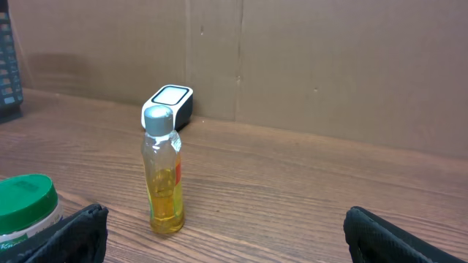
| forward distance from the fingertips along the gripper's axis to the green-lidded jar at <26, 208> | 101 millimetres |
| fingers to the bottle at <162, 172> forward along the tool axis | 155 millimetres |
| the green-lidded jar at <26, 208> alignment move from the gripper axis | left: 198 millimetres, down: 91 millimetres |
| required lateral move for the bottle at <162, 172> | left |
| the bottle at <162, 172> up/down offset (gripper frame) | down: 85 millimetres |
